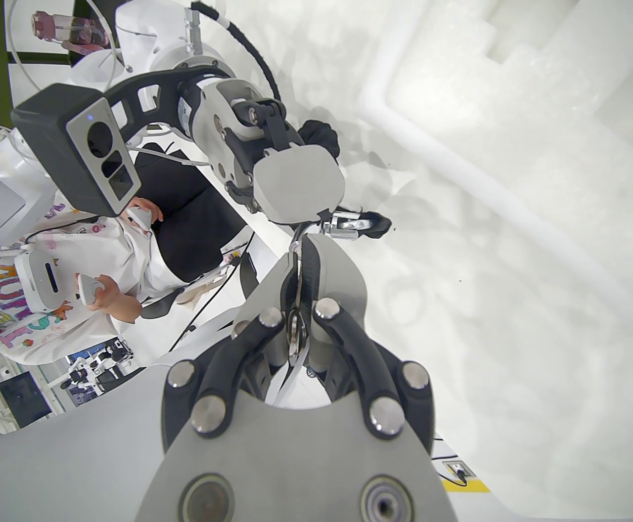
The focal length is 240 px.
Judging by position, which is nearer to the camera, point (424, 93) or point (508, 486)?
point (424, 93)

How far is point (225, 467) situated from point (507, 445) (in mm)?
416

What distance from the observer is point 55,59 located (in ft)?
2.647

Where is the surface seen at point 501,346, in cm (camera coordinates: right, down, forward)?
(21.0, 9.9, 23.5)

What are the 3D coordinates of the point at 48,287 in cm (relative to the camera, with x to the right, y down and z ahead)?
(-64.4, 8.7, 57.4)

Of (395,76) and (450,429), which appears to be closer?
(395,76)

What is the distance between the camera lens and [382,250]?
0.273 m

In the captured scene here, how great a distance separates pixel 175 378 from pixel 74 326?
90.1 centimetres

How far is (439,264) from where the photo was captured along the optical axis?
0.788 ft

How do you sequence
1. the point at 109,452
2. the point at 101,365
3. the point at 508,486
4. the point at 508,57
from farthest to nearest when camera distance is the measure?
the point at 101,365 → the point at 508,486 → the point at 109,452 → the point at 508,57

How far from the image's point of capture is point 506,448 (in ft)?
0.907

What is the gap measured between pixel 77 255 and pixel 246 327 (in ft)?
2.727

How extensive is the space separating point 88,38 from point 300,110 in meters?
1.004

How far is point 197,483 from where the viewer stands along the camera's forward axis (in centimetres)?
4.6

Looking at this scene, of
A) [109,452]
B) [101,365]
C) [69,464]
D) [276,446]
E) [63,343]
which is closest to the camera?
[276,446]

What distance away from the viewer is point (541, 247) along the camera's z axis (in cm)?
15.3

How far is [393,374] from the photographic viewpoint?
0.229 ft

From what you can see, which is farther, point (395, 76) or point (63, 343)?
point (63, 343)

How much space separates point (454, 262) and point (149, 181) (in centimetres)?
75.7

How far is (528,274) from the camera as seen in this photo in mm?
195

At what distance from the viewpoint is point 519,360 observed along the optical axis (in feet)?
0.748

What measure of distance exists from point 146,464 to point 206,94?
1.278 feet

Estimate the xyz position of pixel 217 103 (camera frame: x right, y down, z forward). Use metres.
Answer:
(-0.053, -0.094, 0.145)
